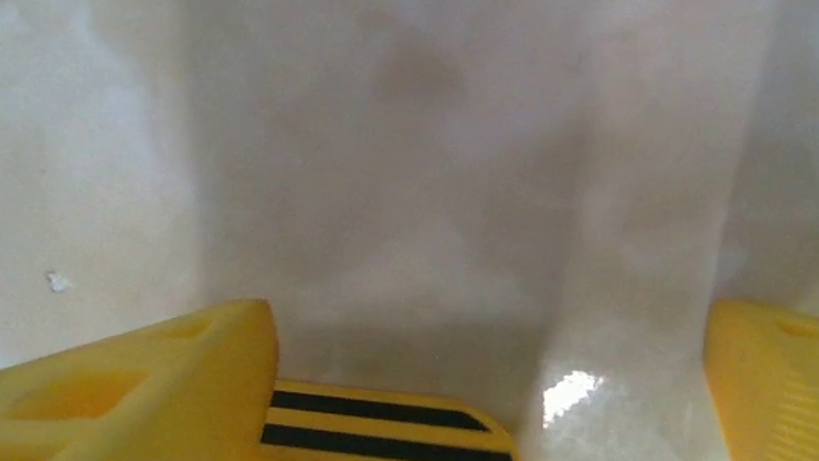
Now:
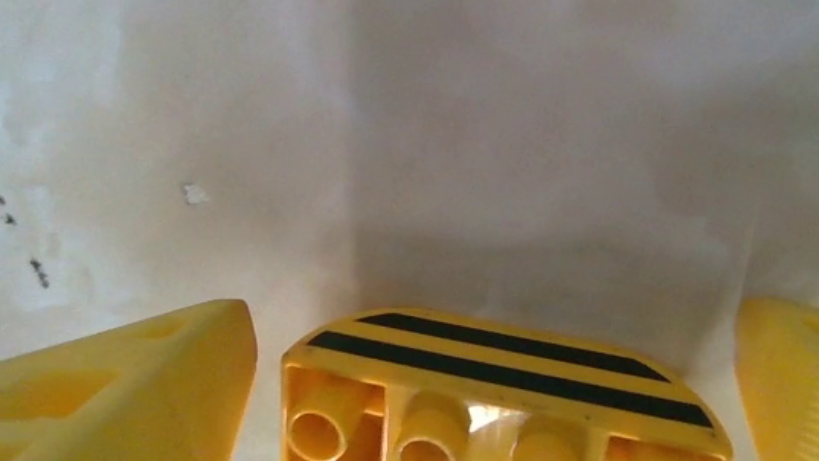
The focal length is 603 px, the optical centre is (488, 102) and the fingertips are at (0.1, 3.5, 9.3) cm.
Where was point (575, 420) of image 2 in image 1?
out of view
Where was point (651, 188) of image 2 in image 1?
[464, 249]
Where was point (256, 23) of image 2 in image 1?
[100, 119]
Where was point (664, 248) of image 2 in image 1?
[481, 304]
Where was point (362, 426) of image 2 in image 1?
out of view
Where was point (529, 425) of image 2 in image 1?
out of view
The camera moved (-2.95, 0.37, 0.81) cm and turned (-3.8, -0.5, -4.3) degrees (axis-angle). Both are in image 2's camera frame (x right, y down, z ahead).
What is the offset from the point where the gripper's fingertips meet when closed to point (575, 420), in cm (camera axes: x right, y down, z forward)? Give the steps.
Same point in image 1: out of view, so can't triangulate
Depth ≈ 7.9 cm
Right of the camera = (x - centre x) · depth / focal length = (575 - 488) · 7.9 / 603 = 1.1 cm
Down from the camera = (y - centre y) · depth / focal length = (420 - 102) · 7.9 / 603 = 4.2 cm
From the fingertips = (right, down, depth) - fingertips = (1.1, 4.2, 7.9) - (0.1, 3.5, 9.3) = (1.0, 0.7, -1.4) cm
Is that point where the fingertips would close? yes
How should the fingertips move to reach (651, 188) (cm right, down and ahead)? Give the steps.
Same point in image 1: (464, 249)
Lens distortion: small
Without the rotation = (464, 249) rotated by (3.8, 0.5, 4.3) degrees = (460, 205)
Disparity in x = 460 - 651 = -191 px
Pixels from centre = 460 - 488 = -28 px
Depth = (focal length · move right - pixels from centre · move ahead) / disparity = (603 · (-2.95) - (-28) · 0.81) / (-191) = (-1778.85 - (-22.68)) / (-191) = -1756.17 / (-191) = 9.2 cm
Right of the camera = (x - centre x) · depth / focal length = (651 - 488) · 9.2 / 603 = 2.5 cm
Down from the camera = (y - centre y) · depth / focal length = (188 - 102) · 9.2 / 603 = 1.3 cm
From the fingertips = (right, down, depth) - fingertips = (2.5, 1.3, 9.2) - (0.1, 3.5, 9.3) = (2.4, -2.2, -0.1) cm
Is that point where the fingertips would close? no
